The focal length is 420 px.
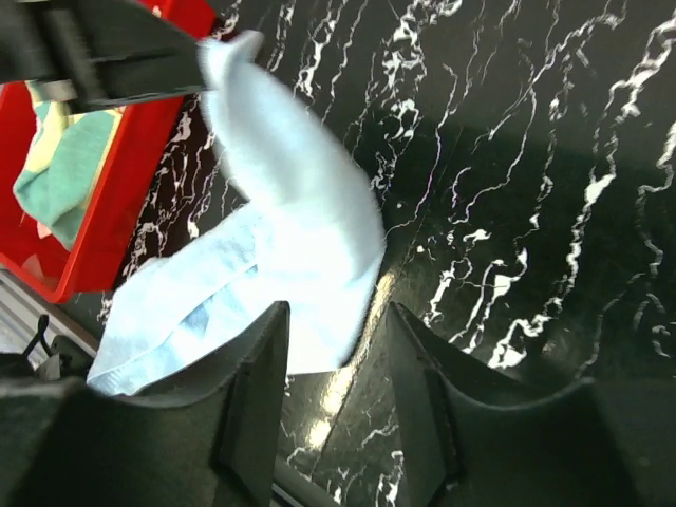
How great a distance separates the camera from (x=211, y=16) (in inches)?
21.23

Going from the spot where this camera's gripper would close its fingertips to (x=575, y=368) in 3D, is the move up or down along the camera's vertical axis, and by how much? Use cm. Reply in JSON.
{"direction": "down", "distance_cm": 6.9}

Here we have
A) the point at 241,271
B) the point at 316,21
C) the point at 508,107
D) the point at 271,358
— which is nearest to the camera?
the point at 271,358

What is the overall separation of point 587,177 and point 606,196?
22 millimetres

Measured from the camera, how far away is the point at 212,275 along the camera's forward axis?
450mm

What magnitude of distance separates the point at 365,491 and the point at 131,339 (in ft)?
1.064

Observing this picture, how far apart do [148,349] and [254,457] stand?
0.456 m

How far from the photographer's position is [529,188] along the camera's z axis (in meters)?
0.360

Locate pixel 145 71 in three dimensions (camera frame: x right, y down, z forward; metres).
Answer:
(-0.107, -0.101, 0.222)

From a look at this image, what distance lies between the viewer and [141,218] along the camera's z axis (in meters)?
0.560

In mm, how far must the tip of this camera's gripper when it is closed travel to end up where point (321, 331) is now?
275

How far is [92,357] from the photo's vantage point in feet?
1.852

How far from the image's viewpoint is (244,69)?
22.1 cm

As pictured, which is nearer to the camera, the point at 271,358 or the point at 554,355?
the point at 271,358

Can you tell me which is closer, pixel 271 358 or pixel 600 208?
pixel 271 358

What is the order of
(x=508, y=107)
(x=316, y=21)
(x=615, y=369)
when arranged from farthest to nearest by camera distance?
(x=316, y=21)
(x=508, y=107)
(x=615, y=369)

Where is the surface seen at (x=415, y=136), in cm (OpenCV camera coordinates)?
(7.3, -12.0, 41.0)

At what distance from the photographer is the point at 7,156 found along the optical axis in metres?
0.624

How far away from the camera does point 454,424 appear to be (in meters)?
0.061

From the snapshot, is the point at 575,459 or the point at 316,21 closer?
the point at 575,459

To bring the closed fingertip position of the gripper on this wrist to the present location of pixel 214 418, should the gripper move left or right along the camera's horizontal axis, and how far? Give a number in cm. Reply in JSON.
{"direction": "left", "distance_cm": 1.7}

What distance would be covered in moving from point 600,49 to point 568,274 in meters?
0.195

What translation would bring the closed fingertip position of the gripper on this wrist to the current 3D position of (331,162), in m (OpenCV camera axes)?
(-0.005, -0.081, 0.116)

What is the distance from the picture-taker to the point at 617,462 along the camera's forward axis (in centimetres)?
3.1

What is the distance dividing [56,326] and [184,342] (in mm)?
275

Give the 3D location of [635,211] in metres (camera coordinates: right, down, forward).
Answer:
(0.233, -0.037, 0.325)

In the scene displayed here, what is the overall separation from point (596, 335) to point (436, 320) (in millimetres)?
127
